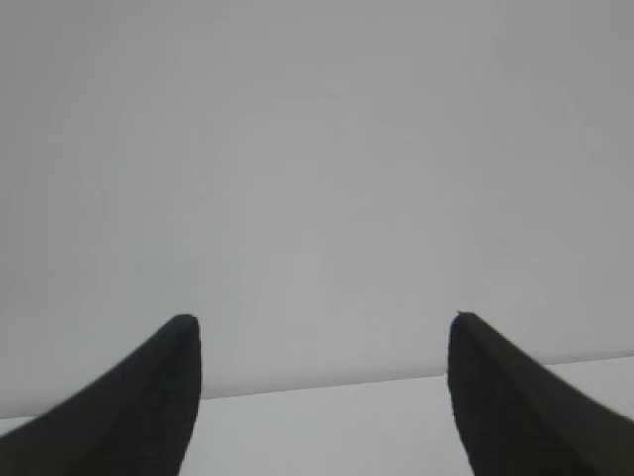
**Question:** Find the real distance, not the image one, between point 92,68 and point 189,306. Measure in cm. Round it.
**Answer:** 29 centimetres or so.

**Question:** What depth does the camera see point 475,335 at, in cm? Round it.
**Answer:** 10 centimetres.

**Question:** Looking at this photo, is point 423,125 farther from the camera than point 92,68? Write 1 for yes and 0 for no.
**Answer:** 1

